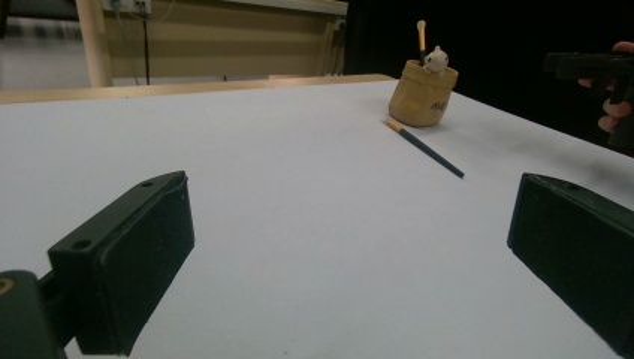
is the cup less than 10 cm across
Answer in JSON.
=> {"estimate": true}
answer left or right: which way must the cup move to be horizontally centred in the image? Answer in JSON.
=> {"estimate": "left"}
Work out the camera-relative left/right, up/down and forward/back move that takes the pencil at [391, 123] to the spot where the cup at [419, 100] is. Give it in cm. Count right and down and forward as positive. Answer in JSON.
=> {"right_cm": 3.8, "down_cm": -3.0, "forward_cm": 0.1}
